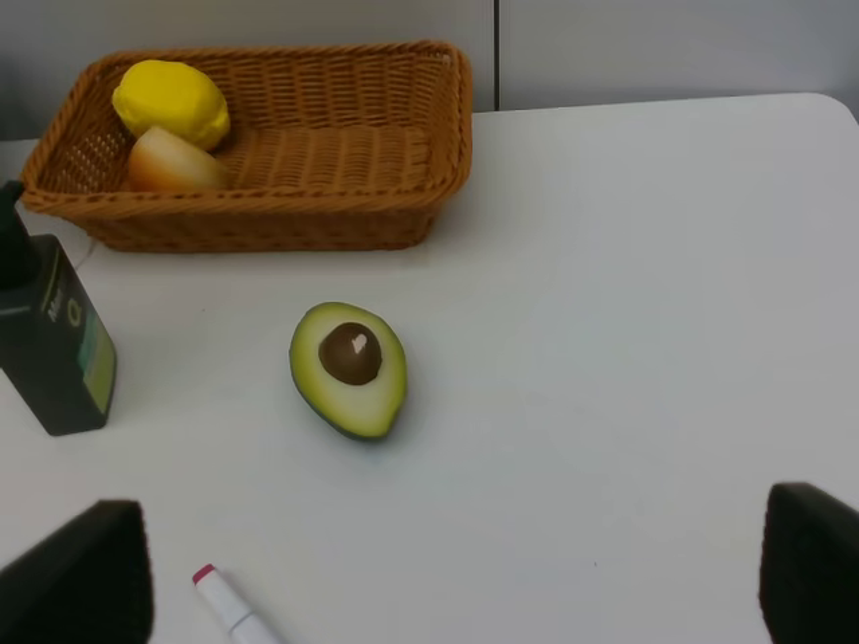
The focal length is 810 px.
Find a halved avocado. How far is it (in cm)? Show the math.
Position in the image: (350, 369)
Endpoints: (290, 344), (406, 394)
Apparent size = √((406 - 290)² + (394 - 344)²) = 126 px
Actual size ≈ 7.2 cm
Depth = focal length × actual size / apparent size = 810 × 7.2 / 126 = 46.3 cm
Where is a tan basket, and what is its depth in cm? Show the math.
Position in the image: (270, 222)
Endpoints: (30, 157), (471, 142)
Apparent size = √((471 - 30)² + (157 - 142)²) = 441 px
Actual size ≈ 30.3 cm
Depth = focal length × actual size / apparent size = 810 × 30.3 / 441 = 55.7 cm
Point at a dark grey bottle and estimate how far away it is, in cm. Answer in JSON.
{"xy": [54, 342], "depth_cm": 41.8}
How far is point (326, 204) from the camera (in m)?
0.504
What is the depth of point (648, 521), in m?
0.412
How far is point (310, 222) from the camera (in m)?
0.535
